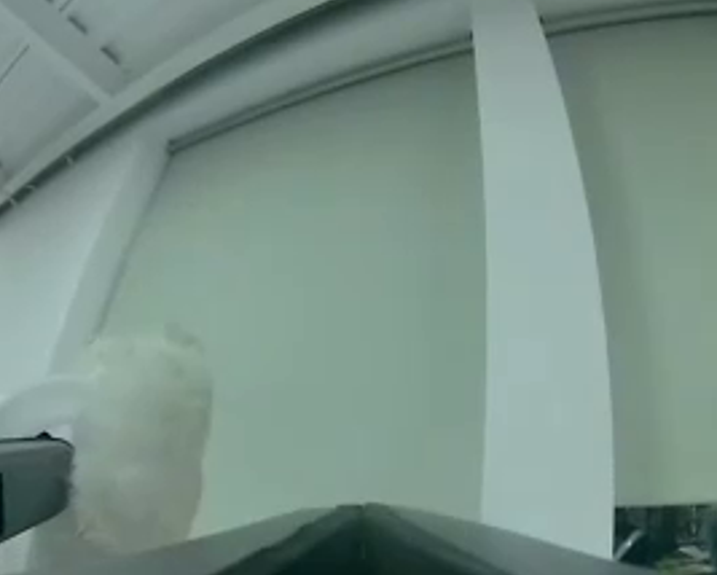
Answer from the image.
Which one is farther, camera-wise: the spot at pixel (337, 224) or the spot at pixel (154, 296)? Reply in plain English.
The spot at pixel (154, 296) sits farther back.
The spot at pixel (379, 264) is how far from the camera (inches)? Reply in plain English.
I'd estimate 41.6 inches.
Let me know the depth of the spot at pixel (277, 106). (in inches) Reply in plain English.
Maybe 64.7 inches.
